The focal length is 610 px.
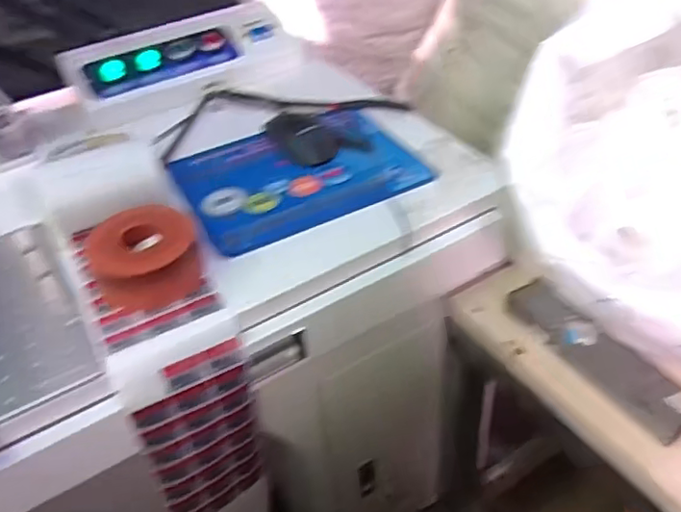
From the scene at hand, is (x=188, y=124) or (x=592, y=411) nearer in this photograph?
(x=592, y=411)

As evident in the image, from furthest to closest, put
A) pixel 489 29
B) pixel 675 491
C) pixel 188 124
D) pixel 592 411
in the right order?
pixel 489 29, pixel 188 124, pixel 592 411, pixel 675 491

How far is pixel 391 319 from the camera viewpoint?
0.660 meters

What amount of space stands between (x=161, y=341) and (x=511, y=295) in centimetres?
36.4

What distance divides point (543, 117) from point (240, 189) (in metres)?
0.324

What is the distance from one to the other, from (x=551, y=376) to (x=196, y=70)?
606mm

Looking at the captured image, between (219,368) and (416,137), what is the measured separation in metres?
0.365

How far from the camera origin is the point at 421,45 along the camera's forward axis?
117.9 cm

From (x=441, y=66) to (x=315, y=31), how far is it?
37.8 centimetres

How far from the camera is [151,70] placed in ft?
2.727

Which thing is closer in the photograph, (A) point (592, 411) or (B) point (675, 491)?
(B) point (675, 491)

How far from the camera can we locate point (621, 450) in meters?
0.534

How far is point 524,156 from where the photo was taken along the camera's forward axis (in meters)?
0.503

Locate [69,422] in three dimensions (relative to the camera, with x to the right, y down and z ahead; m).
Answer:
(-0.215, 0.132, 0.484)

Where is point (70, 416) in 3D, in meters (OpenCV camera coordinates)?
(-0.215, 0.127, 0.485)

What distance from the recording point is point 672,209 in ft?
1.795

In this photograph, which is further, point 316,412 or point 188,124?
point 188,124

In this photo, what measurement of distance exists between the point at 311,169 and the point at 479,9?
0.485 meters

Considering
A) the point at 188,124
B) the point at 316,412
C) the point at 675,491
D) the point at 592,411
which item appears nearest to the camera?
the point at 675,491

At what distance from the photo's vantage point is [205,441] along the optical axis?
56.3cm

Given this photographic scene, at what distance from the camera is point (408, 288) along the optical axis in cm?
66.2

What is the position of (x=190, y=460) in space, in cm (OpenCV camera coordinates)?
(-13.8, 18.8, 56.1)

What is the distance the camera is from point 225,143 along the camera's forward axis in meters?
0.752
